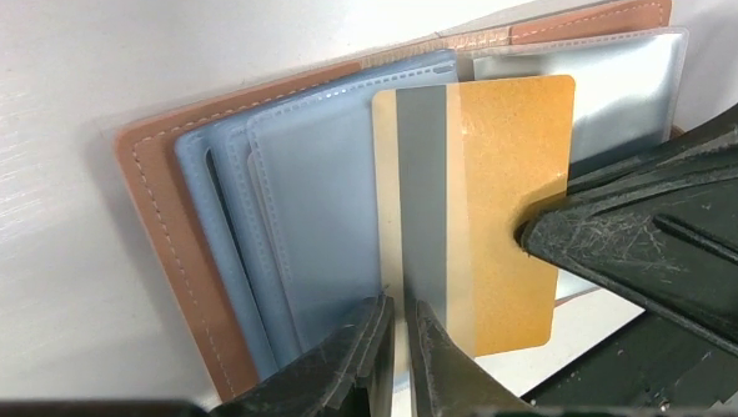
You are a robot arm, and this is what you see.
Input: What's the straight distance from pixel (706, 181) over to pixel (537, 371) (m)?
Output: Looks like 0.12m.
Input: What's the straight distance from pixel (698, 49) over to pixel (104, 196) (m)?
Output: Looks like 0.20m.
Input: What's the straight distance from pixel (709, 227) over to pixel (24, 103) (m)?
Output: Looks like 0.16m.
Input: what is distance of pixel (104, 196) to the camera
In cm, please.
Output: Pixel (104, 196) sits about 12cm away.
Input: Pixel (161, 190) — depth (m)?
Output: Around 0.12m.
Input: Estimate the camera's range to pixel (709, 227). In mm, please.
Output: Pixel (709, 227) sits about 138mm away.
